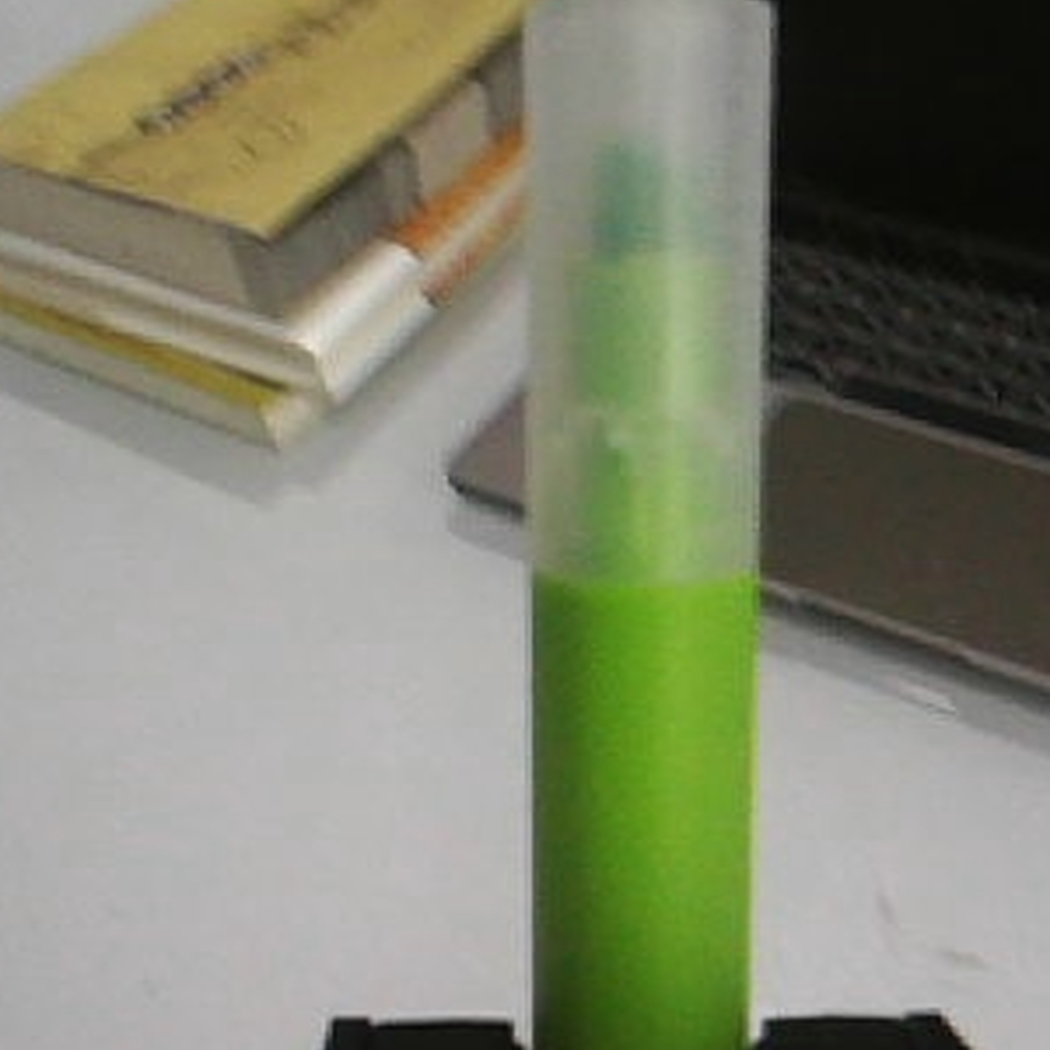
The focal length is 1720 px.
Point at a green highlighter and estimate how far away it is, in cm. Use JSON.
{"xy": [645, 71], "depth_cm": 9.4}
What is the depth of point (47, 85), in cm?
62.6
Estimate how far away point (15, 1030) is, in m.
0.42
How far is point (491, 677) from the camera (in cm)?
50.0
